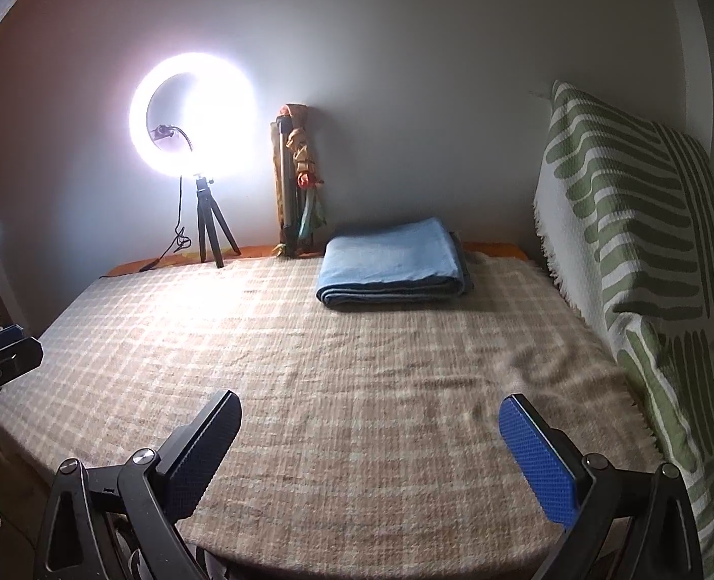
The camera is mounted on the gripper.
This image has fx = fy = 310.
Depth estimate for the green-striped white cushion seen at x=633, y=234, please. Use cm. 34.5 cm.
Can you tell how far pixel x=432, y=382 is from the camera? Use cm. 35.0 cm.
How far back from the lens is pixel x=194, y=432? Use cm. 7.9 cm.
